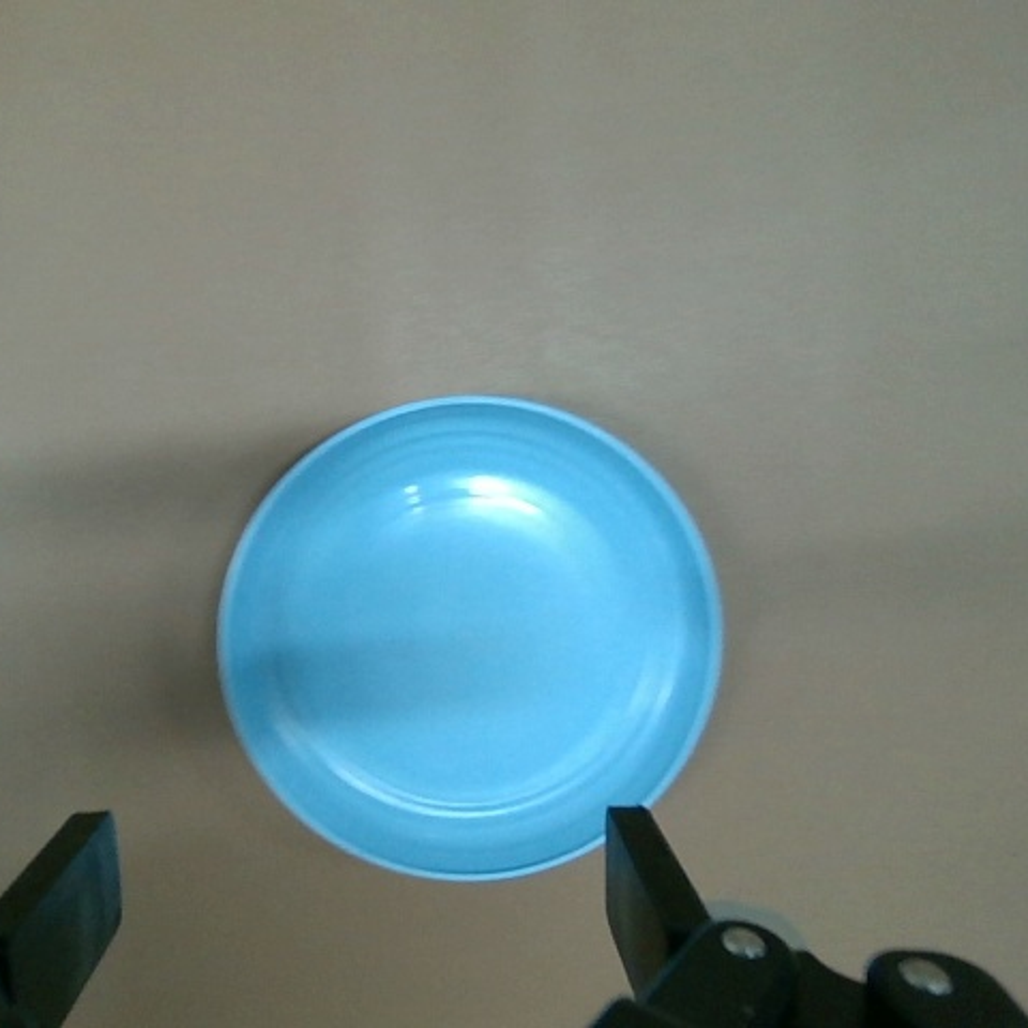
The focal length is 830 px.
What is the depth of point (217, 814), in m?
0.360
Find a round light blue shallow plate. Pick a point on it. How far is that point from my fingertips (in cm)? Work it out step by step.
Where the fingertips would meet: at (363, 819), depth ≈ 16.4 cm
Round light blue shallow plate: at (472, 622), depth ≈ 34.5 cm
Ahead = object depth - fingertip depth = 34.5 - 16.4 = 18.1 cm
Right of the fingertips ≈ 3.3 cm
Down from the fingertips ≈ -1.6 cm
Distance = sqrt(ahead^2 + right^2 + down^2) = sqrt(18.1^2 + 3.3^2 + (-1.6)^2) = 18.5 cm
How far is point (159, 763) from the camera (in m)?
0.357
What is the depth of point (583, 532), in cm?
33.9
